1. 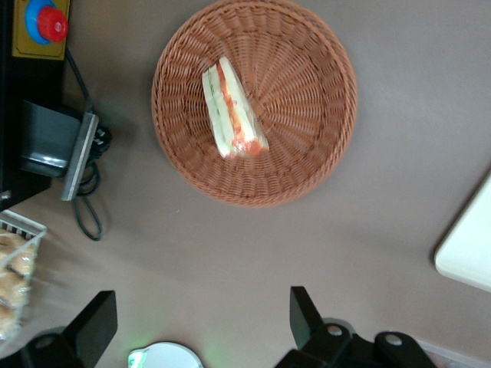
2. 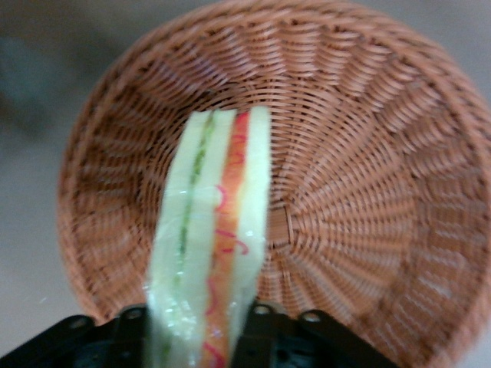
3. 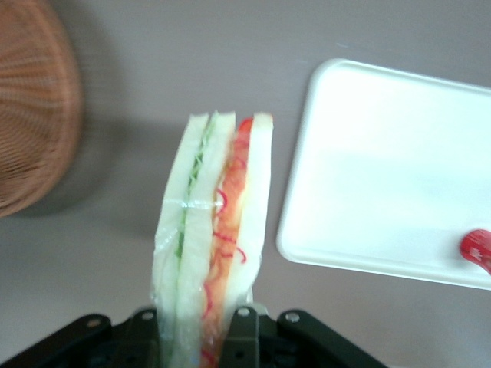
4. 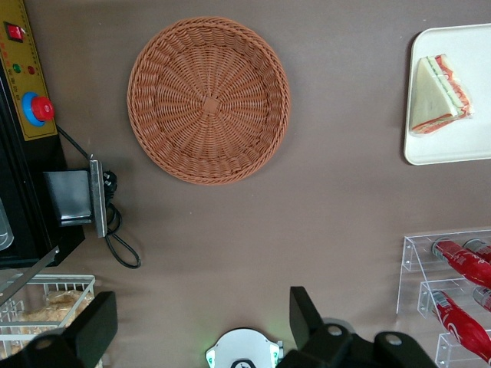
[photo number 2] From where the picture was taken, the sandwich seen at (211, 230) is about 0.136 m away.
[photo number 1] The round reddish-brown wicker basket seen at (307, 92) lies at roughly 0.444 m from the camera.
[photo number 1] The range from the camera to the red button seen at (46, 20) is 0.381 m.
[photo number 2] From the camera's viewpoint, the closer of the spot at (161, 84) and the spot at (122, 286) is the spot at (161, 84).
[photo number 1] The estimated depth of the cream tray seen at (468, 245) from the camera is 0.523 m.
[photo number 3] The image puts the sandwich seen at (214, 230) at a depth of 0.126 m.
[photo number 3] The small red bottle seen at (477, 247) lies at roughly 0.402 m from the camera.
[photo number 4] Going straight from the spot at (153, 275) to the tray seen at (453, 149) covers 0.726 m.
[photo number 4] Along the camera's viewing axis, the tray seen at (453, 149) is 0.635 m out.
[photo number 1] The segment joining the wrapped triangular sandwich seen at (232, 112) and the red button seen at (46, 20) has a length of 0.268 m.
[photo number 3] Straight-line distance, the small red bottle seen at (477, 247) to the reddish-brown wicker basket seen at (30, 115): 0.591 m.
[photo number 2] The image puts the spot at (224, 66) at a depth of 0.199 m.
